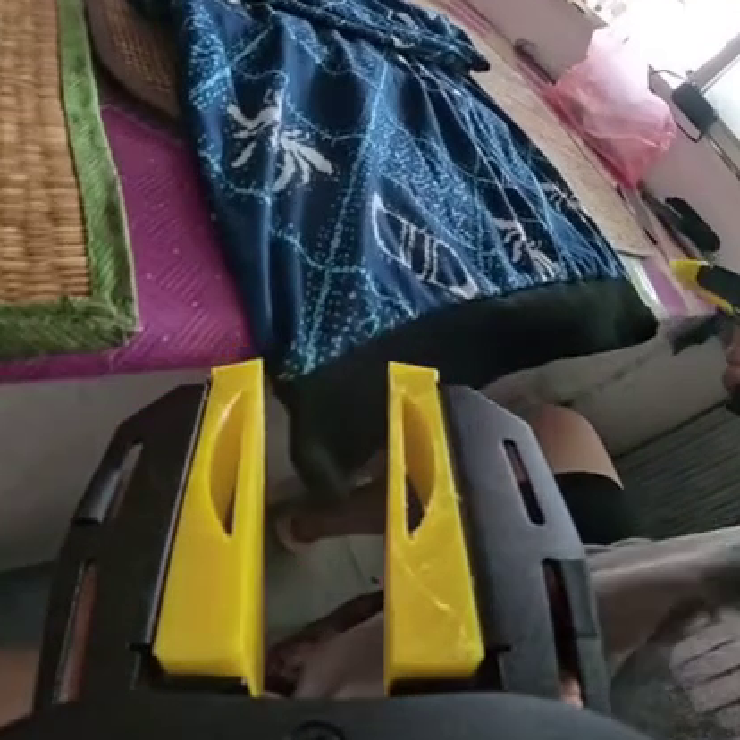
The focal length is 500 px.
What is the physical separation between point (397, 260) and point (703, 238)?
1.859 metres

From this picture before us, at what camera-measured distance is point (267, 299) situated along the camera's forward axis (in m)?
0.330

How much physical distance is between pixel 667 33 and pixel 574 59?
49.1cm

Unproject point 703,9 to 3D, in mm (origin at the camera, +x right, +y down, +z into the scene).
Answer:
(1548, -1605, 1647)

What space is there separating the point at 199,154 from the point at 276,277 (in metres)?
0.125

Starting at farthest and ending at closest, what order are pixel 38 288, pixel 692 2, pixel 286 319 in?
pixel 692 2 → pixel 286 319 → pixel 38 288

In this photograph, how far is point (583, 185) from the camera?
1.060m

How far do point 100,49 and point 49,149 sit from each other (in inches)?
6.44

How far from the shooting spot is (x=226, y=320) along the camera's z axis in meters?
0.321

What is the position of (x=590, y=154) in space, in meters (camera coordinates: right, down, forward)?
(0.688, -0.657, 1.393)

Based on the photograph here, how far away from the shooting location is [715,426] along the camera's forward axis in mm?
1721

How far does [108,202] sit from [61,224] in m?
0.034

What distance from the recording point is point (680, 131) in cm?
170.8

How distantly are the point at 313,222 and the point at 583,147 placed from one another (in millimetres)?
1347

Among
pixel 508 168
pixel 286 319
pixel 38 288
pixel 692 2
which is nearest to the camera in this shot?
pixel 38 288

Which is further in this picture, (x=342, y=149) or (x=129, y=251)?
(x=342, y=149)

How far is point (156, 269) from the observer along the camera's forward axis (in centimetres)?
30.2

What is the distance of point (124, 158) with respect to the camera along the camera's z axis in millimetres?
326

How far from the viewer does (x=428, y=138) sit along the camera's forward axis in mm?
578

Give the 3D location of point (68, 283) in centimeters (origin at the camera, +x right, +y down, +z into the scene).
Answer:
(-16.1, -4.7, 23.7)

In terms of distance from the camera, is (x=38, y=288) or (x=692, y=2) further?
(x=692, y=2)

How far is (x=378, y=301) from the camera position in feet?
1.204
